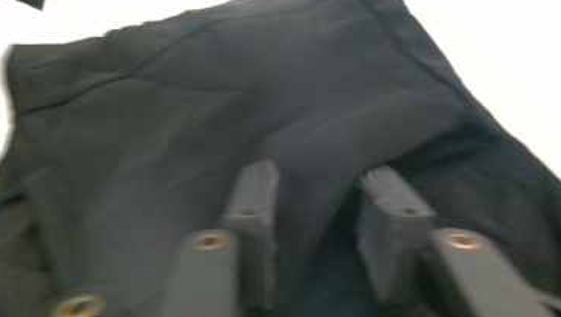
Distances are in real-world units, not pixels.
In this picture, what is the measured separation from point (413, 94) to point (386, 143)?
0.030 m

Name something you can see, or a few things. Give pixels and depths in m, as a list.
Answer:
- garment [190, 114]: 0.147 m

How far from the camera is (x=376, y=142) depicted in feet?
0.396

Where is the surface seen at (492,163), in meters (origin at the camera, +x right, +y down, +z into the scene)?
(0.077, 0.002, 0.121)

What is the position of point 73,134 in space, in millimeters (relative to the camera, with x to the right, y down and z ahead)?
(-91, -10, 147)

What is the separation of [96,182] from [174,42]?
0.078 meters

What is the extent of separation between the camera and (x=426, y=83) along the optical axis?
141 mm

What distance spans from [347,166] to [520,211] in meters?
0.056

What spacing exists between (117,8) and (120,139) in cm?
11.9

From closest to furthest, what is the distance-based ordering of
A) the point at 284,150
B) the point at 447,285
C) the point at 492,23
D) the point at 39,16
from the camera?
the point at 447,285 → the point at 284,150 → the point at 492,23 → the point at 39,16

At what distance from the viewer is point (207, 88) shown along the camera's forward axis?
0.508 ft

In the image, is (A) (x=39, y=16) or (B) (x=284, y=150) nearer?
(B) (x=284, y=150)

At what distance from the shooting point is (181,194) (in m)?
0.123

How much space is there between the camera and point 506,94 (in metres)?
0.154

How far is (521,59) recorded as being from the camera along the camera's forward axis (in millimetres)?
166

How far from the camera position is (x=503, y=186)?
113mm

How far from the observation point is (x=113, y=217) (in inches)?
4.76

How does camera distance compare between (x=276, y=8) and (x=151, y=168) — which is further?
(x=276, y=8)
